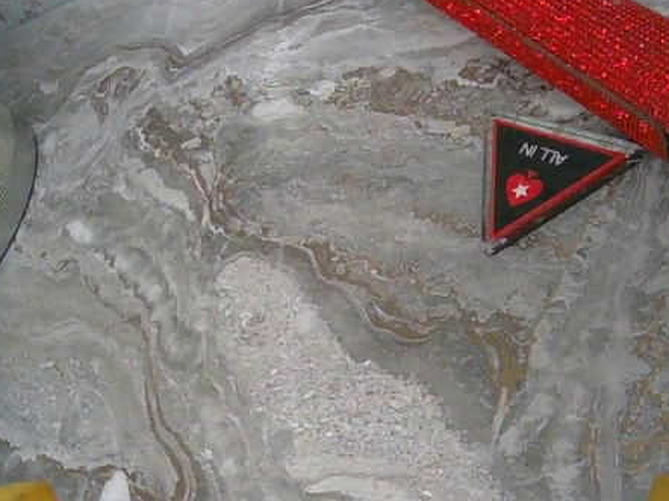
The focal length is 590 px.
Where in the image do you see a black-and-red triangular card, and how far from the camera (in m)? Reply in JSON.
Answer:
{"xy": [544, 176], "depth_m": 0.234}

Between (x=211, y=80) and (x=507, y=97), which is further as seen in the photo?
(x=211, y=80)

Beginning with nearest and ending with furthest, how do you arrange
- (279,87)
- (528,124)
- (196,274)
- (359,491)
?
(359,491), (528,124), (196,274), (279,87)

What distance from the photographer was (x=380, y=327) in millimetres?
249

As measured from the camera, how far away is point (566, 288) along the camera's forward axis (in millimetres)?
217

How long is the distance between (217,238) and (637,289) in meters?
0.21

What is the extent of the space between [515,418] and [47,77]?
0.48 metres

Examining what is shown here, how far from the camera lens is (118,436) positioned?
11.72 inches

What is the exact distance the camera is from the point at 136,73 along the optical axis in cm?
44.0

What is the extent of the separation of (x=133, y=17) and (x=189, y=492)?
376 millimetres

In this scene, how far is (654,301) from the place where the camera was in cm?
20.0

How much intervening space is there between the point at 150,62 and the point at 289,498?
1.083 ft

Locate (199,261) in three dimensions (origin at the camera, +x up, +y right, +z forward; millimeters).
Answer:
(-6, -73, 323)

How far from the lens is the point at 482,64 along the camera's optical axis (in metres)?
0.28

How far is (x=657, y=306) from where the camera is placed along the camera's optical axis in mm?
199

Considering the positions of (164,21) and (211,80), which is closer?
(211,80)

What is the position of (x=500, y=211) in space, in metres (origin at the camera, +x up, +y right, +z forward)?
(0.016, 0.067, 0.237)

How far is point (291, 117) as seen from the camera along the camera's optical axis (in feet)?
1.10
